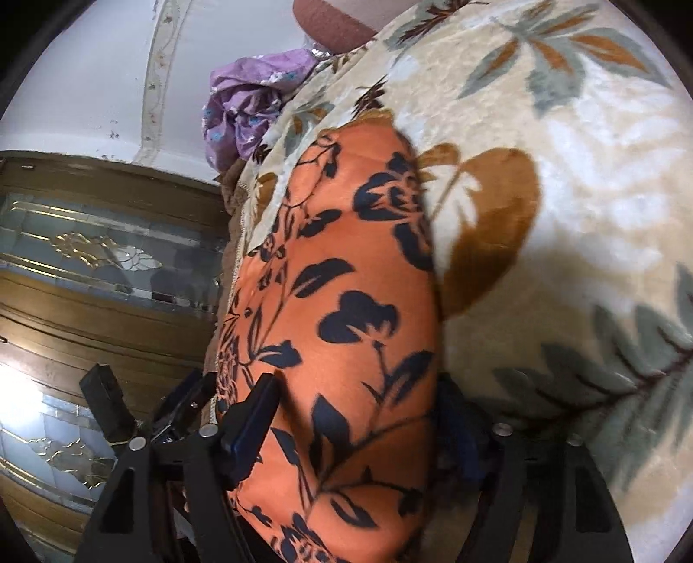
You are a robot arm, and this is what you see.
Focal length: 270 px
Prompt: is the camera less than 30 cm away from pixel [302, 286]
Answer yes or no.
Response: yes

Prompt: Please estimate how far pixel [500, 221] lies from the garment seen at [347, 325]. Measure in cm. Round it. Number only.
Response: 8

